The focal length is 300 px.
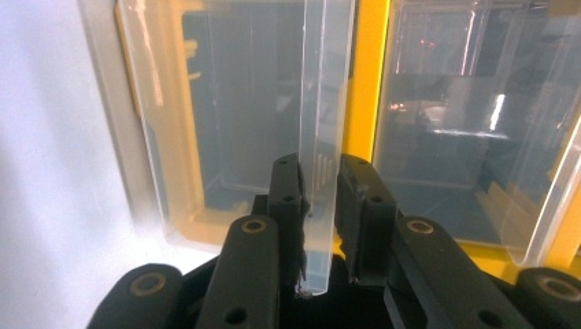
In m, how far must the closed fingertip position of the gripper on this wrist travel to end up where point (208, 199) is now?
0.089

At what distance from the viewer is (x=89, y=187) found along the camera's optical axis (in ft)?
0.433

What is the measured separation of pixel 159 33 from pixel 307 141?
8.4 centimetres

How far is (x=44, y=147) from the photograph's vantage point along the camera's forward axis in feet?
0.364

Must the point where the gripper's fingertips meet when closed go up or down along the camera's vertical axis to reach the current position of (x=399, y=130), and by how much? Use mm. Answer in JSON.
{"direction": "up", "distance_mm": 26}

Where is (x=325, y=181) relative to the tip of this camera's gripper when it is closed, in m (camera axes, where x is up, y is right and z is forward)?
(0.001, 0.002, -0.022)

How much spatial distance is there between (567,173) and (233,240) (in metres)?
0.123

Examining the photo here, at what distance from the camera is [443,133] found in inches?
6.62

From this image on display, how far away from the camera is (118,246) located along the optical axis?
15.2 cm

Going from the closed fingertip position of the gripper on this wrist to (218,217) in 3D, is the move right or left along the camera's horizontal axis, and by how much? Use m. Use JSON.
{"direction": "left", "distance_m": 0.051}

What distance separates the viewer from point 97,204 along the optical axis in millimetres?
137

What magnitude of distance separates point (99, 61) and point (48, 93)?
2.8cm

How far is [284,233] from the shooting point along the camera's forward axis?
74mm

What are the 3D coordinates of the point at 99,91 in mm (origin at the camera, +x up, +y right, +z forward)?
(32, -85, 131)

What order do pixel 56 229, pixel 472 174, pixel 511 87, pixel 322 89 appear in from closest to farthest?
pixel 322 89 < pixel 56 229 < pixel 511 87 < pixel 472 174

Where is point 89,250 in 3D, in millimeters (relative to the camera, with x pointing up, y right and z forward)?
(-40, -92, 135)

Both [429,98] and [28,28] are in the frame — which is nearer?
[28,28]

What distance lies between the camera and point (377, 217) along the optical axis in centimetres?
7.1

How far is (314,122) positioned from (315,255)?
43mm

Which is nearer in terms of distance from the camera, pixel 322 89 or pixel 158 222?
pixel 322 89

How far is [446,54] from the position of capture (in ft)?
0.490

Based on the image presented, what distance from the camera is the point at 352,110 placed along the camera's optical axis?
0.433 ft

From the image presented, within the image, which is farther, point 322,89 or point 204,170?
point 204,170

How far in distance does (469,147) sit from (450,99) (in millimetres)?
30

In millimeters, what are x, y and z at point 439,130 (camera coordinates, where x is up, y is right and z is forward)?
(19, 84, 168)

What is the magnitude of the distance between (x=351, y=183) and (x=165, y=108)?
109 mm

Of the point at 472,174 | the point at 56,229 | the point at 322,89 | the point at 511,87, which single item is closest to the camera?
the point at 322,89
